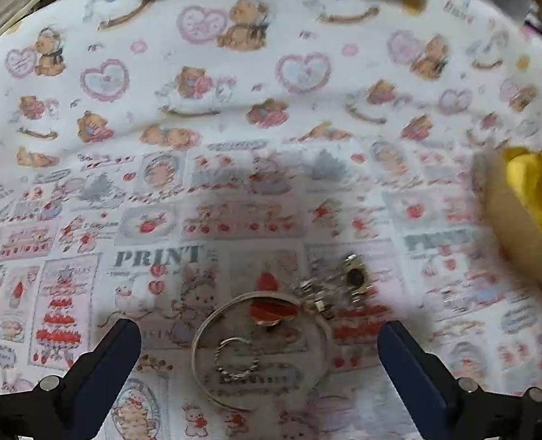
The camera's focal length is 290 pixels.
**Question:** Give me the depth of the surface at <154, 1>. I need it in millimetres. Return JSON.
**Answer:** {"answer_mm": 122}

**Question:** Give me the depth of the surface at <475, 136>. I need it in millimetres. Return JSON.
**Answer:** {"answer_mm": 228}

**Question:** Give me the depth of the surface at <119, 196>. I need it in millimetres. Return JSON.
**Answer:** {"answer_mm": 187}

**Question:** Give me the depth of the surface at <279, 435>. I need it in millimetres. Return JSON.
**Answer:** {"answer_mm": 103}

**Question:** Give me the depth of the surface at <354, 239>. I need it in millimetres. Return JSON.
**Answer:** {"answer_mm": 168}

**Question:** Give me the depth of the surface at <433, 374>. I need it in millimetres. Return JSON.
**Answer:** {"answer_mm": 67}

